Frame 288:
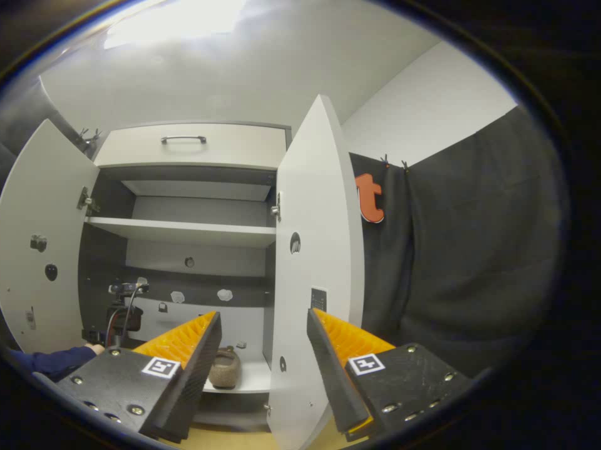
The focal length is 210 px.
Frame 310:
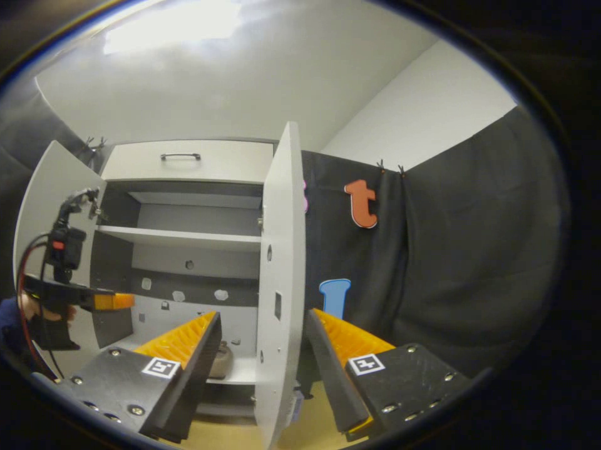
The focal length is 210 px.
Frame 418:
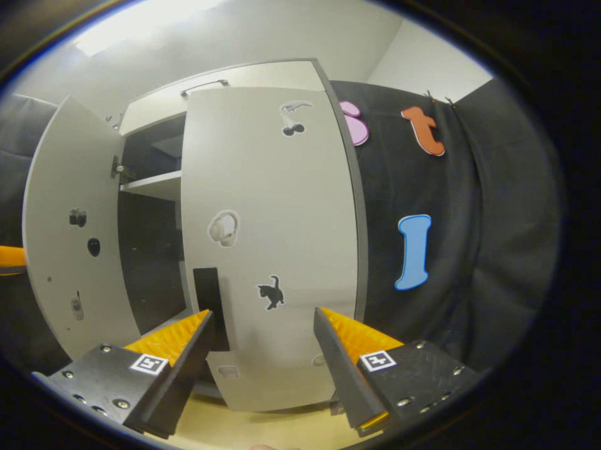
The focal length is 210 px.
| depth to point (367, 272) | 0.31 metres |
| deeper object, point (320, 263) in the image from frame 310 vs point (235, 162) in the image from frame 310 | Point (320, 263) in the image from frame 310 |
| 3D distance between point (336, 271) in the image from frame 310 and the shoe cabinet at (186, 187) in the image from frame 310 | 0.69 metres |
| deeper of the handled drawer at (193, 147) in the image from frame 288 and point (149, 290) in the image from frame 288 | Point (149, 290) in the image from frame 288 |
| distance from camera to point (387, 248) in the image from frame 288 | 0.90 metres |
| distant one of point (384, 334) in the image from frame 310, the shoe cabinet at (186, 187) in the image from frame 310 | Point (384, 334) in the image from frame 310 |
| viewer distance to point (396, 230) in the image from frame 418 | 0.67 metres |
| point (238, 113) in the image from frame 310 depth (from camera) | 1.73 metres |
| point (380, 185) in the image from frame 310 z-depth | 1.07 metres |
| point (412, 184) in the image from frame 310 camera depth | 1.06 metres |
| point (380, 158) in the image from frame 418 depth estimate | 0.67 metres |
